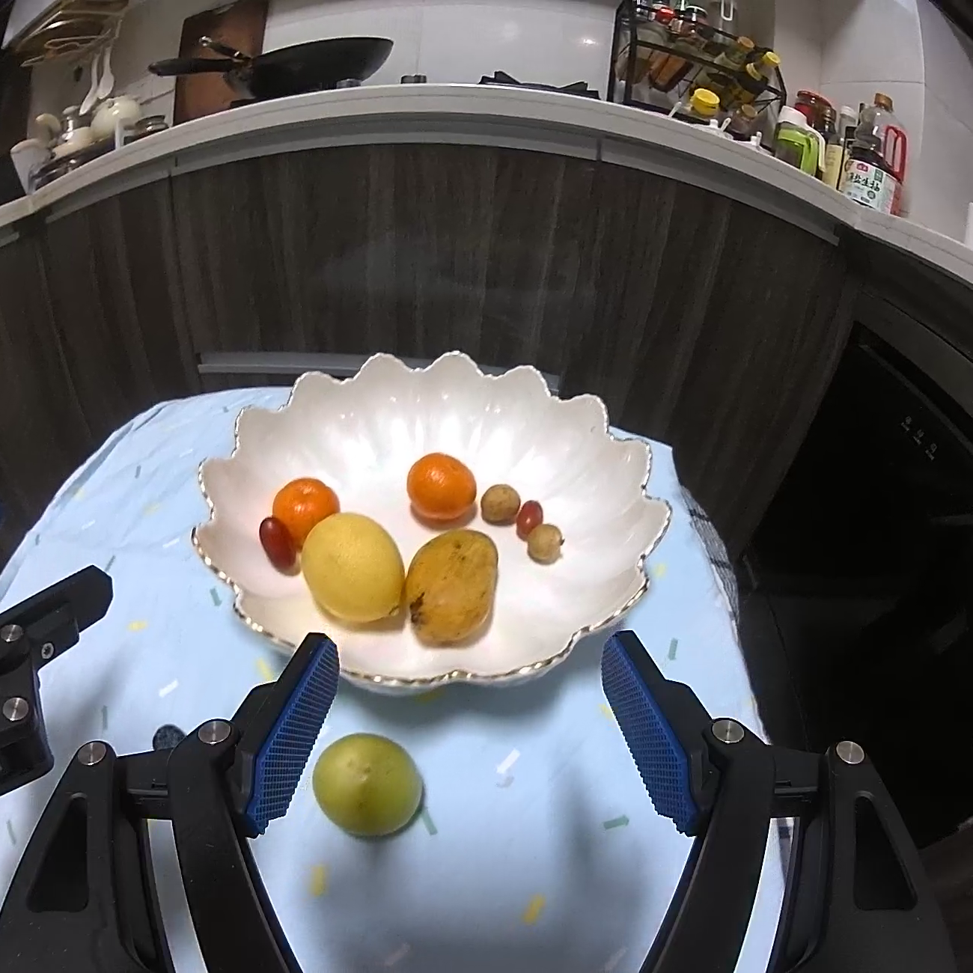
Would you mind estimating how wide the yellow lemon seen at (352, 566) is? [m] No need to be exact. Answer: 0.05 meters
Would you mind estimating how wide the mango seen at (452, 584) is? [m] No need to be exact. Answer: 0.05 meters
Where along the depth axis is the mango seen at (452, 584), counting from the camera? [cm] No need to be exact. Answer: 23 centimeters
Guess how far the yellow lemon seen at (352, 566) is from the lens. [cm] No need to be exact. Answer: 23 centimeters
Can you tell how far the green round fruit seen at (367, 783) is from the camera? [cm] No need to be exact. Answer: 16 centimeters
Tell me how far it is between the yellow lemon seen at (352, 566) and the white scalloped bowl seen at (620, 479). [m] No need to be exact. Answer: 0.18 meters
